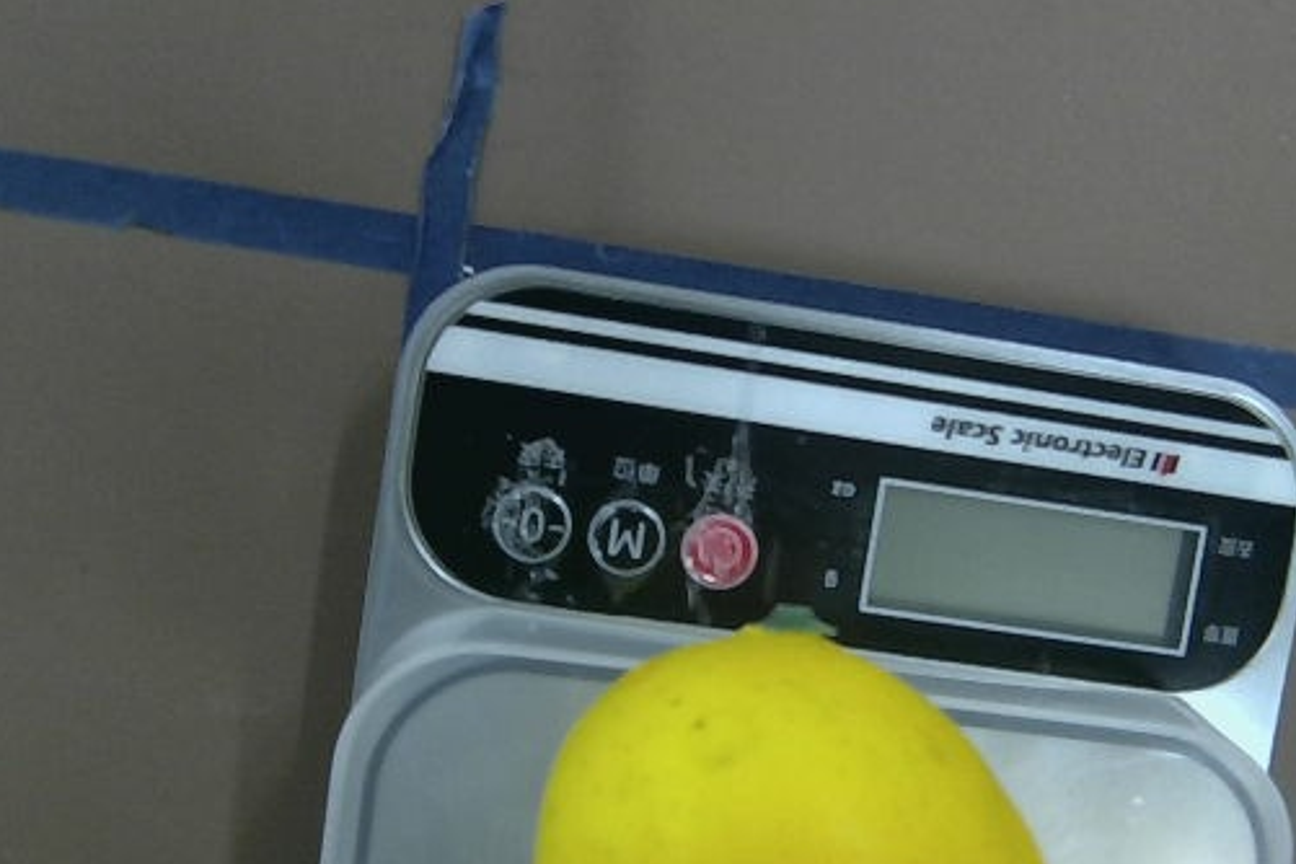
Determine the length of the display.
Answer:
5.5 centimetres.
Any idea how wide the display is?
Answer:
2.1 centimetres.
